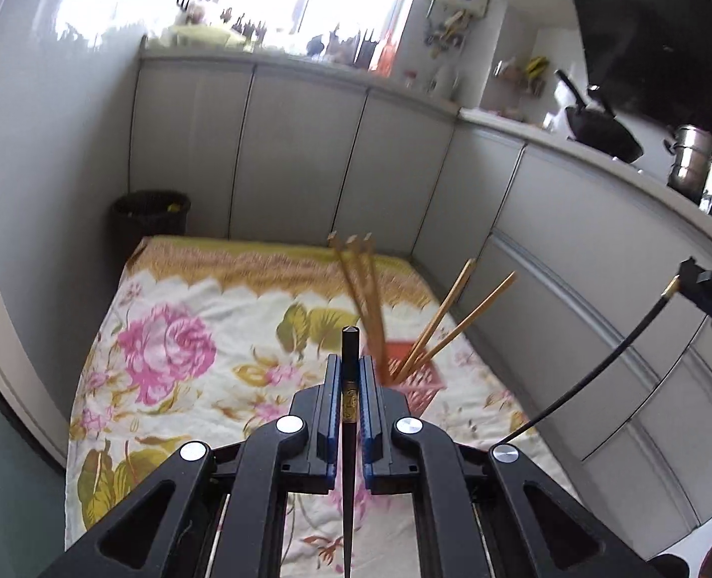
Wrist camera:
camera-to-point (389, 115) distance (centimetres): 101.5
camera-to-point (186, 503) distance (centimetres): 4.5
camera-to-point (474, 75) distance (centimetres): 129.0
